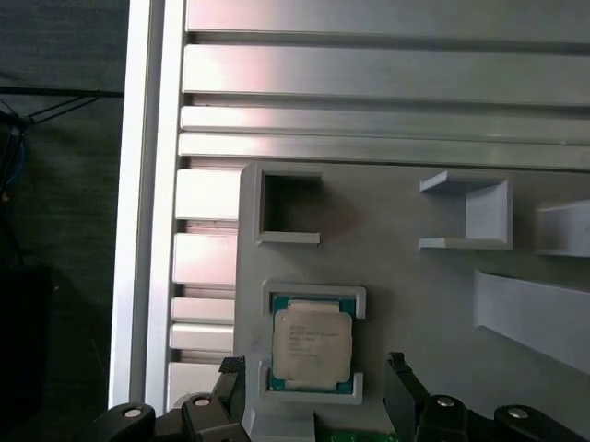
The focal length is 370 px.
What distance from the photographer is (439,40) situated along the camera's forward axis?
0.728ft

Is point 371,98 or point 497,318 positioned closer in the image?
point 497,318

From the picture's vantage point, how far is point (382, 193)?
0.21 m

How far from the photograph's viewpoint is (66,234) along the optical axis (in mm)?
1068

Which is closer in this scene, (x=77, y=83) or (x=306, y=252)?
(x=306, y=252)

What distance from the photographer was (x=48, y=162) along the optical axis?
3.553 ft

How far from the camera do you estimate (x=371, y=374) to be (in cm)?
20.9

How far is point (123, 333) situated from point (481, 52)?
0.911 feet

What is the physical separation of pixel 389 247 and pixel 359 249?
0.69 inches

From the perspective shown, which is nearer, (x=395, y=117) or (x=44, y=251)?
(x=395, y=117)

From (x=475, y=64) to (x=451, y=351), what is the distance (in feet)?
0.56

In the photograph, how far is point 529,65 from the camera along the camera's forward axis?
0.22m

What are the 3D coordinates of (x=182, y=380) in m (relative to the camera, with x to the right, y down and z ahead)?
(-0.066, 0.094, 0.218)

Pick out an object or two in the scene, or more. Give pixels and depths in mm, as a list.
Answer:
- cpu [312, 346]: 195 mm
- grey holder [415, 295]: 210 mm

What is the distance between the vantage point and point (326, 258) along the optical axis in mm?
212

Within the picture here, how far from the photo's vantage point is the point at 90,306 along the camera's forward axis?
1.05 metres

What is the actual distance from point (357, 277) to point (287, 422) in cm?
8.9

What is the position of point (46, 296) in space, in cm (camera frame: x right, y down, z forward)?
(-70.8, 20.7, 103.9)
